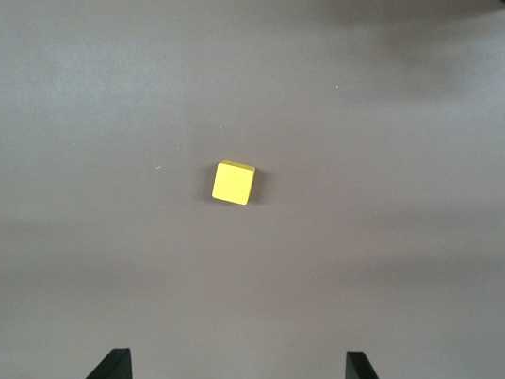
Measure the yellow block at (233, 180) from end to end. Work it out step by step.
True size: about 5.4 cm
Opposite edges: (229, 201), (237, 163)
Size in the image = sqrt((237 - 229)^2 + (201 - 163)^2) = 39 px
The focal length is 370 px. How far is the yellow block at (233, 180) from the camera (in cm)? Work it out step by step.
Distance from the camera = focal length * true size / size in the image = 370 * 5.4 / 39 = 51.2 cm
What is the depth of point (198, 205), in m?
0.565
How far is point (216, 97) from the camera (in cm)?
52.0
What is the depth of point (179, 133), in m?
0.536
